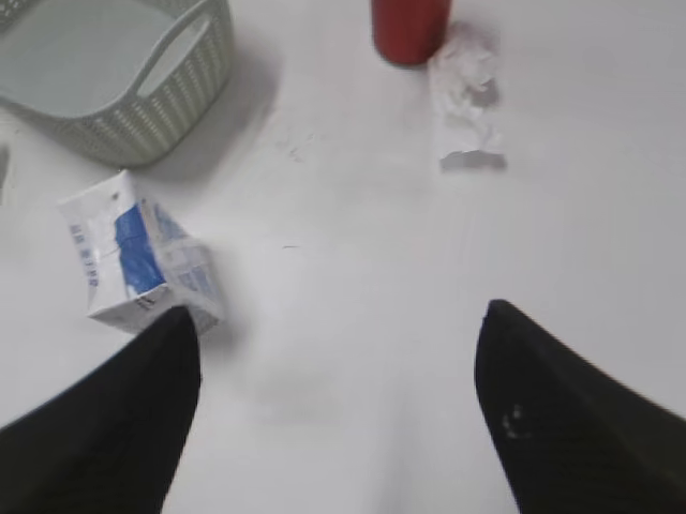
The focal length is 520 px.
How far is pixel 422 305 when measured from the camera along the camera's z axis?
0.32m

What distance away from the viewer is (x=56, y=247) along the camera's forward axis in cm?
34.2

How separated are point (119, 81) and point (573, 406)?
0.39 meters

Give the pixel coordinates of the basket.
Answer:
[130, 80]

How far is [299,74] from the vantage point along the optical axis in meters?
0.38

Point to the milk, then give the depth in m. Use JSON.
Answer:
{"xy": [137, 262], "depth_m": 0.233}

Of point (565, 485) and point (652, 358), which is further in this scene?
point (652, 358)

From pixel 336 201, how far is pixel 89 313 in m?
0.17

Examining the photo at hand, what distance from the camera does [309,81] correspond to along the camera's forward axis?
37.4 centimetres

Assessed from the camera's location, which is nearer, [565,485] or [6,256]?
[565,485]

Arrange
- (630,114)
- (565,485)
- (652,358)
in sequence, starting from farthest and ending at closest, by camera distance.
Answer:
1. (630,114)
2. (652,358)
3. (565,485)

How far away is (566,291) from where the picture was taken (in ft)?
1.05

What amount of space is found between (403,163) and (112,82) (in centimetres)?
21.8

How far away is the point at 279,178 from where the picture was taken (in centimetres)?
35.1

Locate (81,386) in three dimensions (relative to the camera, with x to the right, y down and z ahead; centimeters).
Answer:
(-4.3, 2.4, 8.6)

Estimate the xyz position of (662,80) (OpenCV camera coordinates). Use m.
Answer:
(0.219, -0.108, 0.366)

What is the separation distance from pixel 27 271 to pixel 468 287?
0.916 feet

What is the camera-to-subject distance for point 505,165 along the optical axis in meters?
0.35

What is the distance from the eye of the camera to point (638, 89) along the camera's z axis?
0.36 meters
